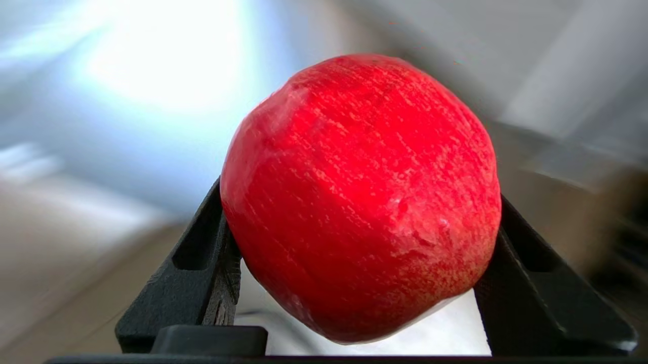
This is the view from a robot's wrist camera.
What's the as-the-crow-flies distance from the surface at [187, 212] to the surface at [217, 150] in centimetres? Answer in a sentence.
It comes to 24.3 cm.
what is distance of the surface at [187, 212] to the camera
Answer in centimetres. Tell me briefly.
Roughly 95.3 cm from the viewpoint.
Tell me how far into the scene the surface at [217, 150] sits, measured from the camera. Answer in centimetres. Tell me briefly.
83.4 cm.
